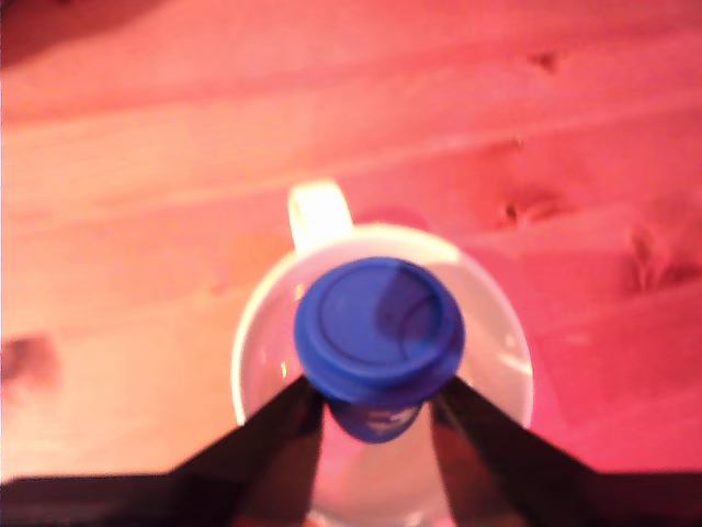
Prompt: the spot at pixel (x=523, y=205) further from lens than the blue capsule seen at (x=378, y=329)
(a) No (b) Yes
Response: b

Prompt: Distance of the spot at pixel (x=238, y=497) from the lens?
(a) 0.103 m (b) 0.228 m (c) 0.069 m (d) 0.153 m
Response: c

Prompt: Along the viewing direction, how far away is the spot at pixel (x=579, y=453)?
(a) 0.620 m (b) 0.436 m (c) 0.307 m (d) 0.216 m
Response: d

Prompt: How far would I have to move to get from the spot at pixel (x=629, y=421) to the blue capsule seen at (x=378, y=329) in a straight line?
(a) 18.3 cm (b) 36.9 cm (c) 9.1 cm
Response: a

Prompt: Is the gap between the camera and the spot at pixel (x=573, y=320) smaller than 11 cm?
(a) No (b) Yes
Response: a

